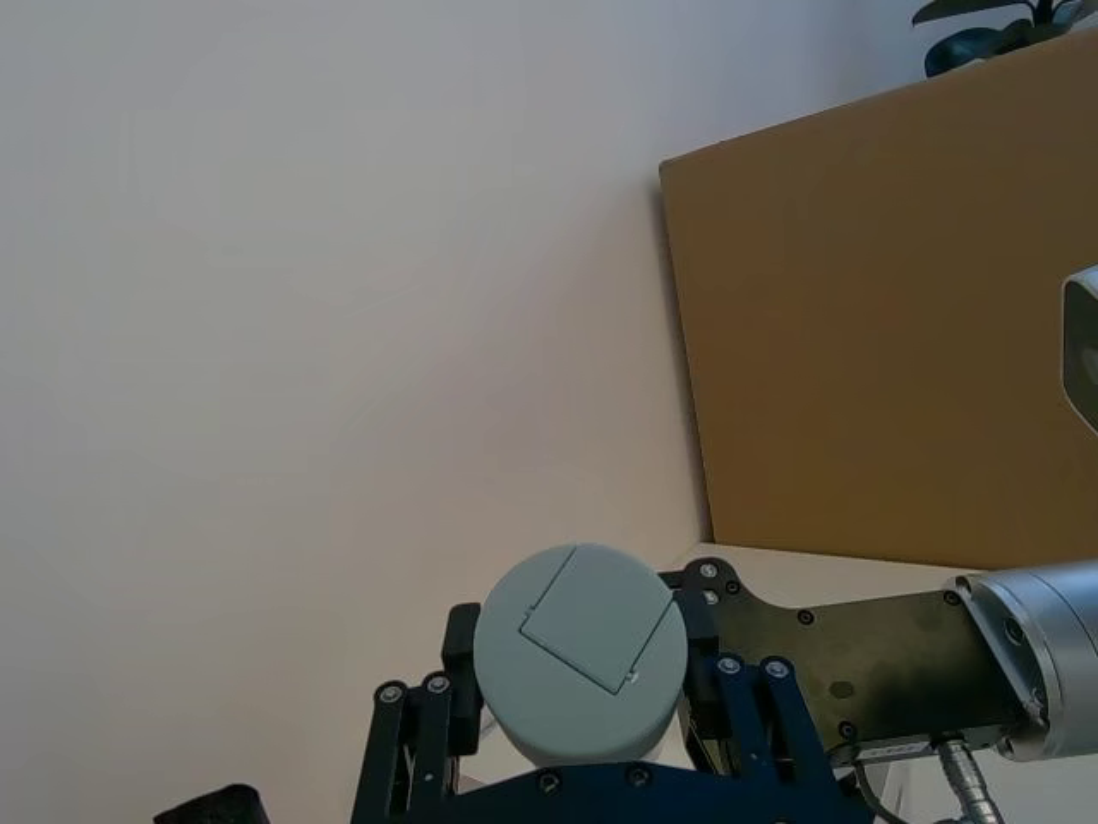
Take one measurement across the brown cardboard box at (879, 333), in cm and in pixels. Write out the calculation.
True size ≈ 52.4 cm
Endpoints: (879, 96), (879, 557)
Apparent size = 557 − 96 = 461 px
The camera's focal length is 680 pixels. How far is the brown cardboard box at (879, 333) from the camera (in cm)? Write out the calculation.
Depth = focal length × true size / apparent size = 680 × 52.4 / 461 = 77.3 cm
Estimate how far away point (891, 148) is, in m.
0.698
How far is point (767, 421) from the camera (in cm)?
86.2
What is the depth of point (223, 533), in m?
0.458
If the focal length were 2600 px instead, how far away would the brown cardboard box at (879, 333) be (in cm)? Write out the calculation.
Depth = focal length × true size / apparent size = 2600 × 52.4 / 461 = 295.5 cm
